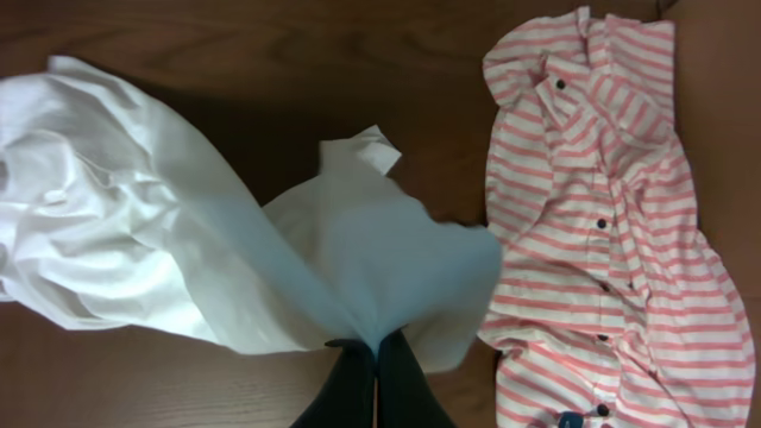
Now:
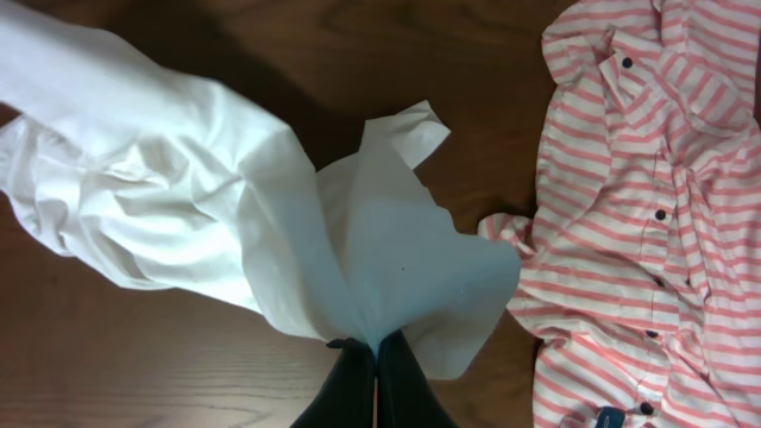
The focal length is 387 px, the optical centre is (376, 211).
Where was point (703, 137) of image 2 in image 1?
[631, 150]
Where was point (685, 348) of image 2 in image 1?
[633, 349]
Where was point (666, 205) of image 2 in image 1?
[605, 214]
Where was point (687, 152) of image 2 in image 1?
[619, 165]
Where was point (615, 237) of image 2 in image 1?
[562, 247]
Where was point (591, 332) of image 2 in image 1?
[546, 340]
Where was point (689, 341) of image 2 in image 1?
[635, 342]
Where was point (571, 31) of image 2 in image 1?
[508, 56]
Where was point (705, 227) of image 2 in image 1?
[641, 233]
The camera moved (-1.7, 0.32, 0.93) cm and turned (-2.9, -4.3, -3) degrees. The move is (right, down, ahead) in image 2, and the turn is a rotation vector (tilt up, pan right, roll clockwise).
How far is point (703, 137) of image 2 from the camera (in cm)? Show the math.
Same point in image 1: (631, 150)
Lens distortion: small
Without the rotation = (631, 150) rotated by (2.9, 4.3, 3) degrees = (681, 141)
Shift in x = 681 - 703 = -22 px
Pixels from centre = 681 - 376 = 305 px
Depth = (focal length × move right - pixels from centre × move ahead) / shift = (387 × (-1.7) - 305 × 0.93) / (-22) = (-657.9 - 283.65) / (-22) = -941.55 / (-22) = 42.8 cm
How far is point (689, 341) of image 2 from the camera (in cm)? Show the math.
Same point in image 1: (635, 342)
Lens distortion: small
Without the rotation = (635, 342) rotated by (2.9, 4.3, 3) degrees = (667, 342)
Shift in x = 667 - 689 = -22 px
Pixels from centre = 667 - 376 = 291 px
Depth = (focal length × move right - pixels from centre × move ahead) / shift = (387 × (-1.7) - 291 × 0.93) / (-22) = (-657.9 - 270.63) / (-22) = -928.53 / (-22) = 42.2 cm
